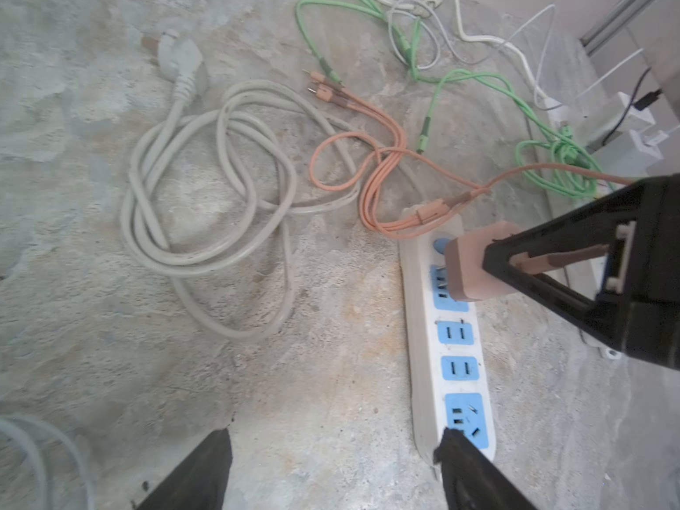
distance the dusty pink plug at x=472, y=264 and the strip at x=448, y=341
Answer: My estimate is 54 mm.
Find out if the dusty pink plug at x=472, y=264 is farther than 130 mm from the camera
True or false?
Answer: true
Which lies at a shorter distance from the camera: the point at x=596, y=88 or the strip at x=448, y=341?
Answer: The nearer one is the strip at x=448, y=341.
Is the point at x=638, y=167 further away from the camera than the point at x=262, y=233? True or false?
Answer: true
Find the depth of the point at x=490, y=68.
Answer: Looks like 424 mm.
In terms of distance from the camera, by what margin does the point at x=468, y=171 exceed the point at x=71, y=70?
Answer: Something like 121 mm.
